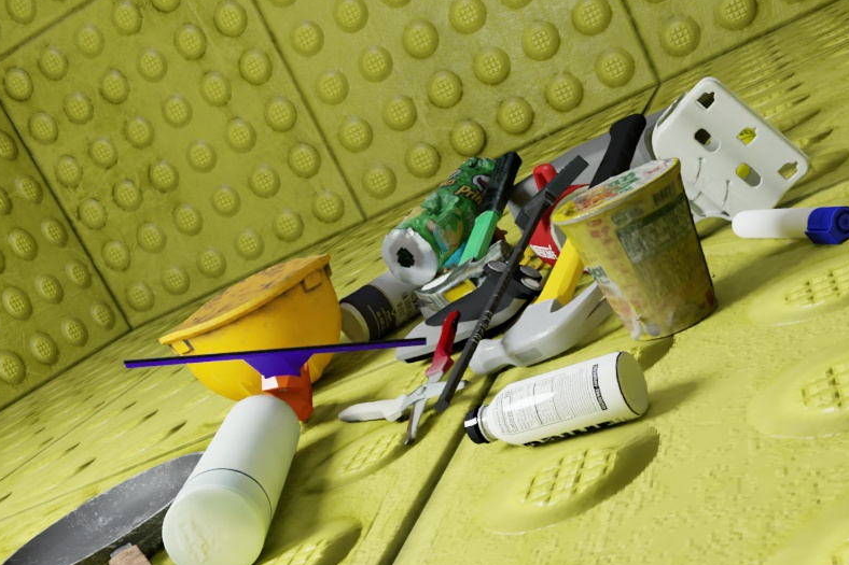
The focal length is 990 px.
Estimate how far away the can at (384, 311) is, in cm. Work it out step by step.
Edge pixels: (342, 333), (415, 289)
Real span across the line of sight ≈ 10.3 cm
Span in pixels = √((415 - 342)² + (333 - 289)²) = 85 px
Distance = focal length · real span / span in pixels = 990 · 10.3 / 85 = 120.0 cm
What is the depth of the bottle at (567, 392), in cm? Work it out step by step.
Edge pixels: (465, 429), (646, 379)
Real span across the line of sight ≈ 11.4 cm
Span in pixels = √((646 - 465)² + (429 - 379)²) = 188 px
Distance = focal length · real span / span in pixels = 990 · 11.4 / 188 = 60.0 cm
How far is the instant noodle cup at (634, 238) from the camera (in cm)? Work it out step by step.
Edge pixels: (611, 177), (676, 332)
Real span across the line of sight ≈ 12.1 cm
Span in pixels = √((676 - 611)² + (332 - 177)²) = 168 px
Distance = focal length · real span / span in pixels = 990 · 12.1 / 168 = 71.3 cm
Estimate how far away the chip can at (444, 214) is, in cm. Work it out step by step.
Edge pixels: (386, 265), (495, 162)
Real span across the line of sight ≈ 18.0 cm
Span in pixels = √((495 - 386)² + (265 - 162)²) = 150 px
Distance = focal length · real span / span in pixels = 990 · 18.0 / 150 = 118.8 cm
